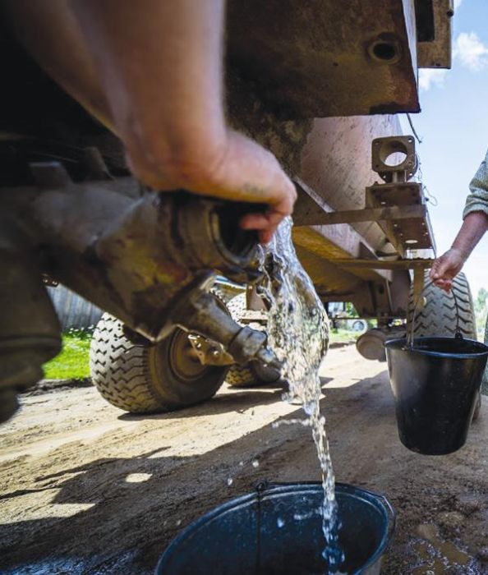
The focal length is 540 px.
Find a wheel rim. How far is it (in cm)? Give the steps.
Location: (184, 358)
Edge pixels: (174, 333), (193, 380)
Size in pixels = √((193 - 174)² + (380 - 333)²) = 51 px
Actual size ≈ 35.0 cm
Depth = focal length · actual size / size in pixels = 540 · 35.0 / 51 = 370.6 cm
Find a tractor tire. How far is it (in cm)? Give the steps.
Location: (444, 315)
Edge pixels: (426, 272), (479, 413)
Size in pixels = √((479 - 426)² + (413 - 272)²) = 151 px
Actual size ≈ 96.4 cm
Depth = focal length · actual size / size in pixels = 540 · 96.4 / 151 = 344.7 cm
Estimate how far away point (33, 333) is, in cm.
142.0
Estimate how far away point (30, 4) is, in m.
1.411
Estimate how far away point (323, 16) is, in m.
1.883
